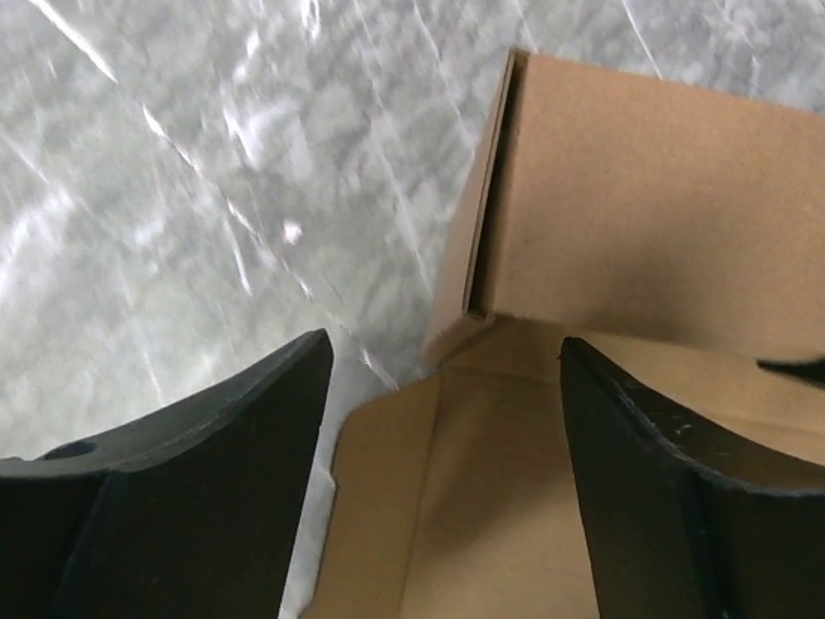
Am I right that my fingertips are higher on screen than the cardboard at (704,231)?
no
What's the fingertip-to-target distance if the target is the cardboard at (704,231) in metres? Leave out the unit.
0.071
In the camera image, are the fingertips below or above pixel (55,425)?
above
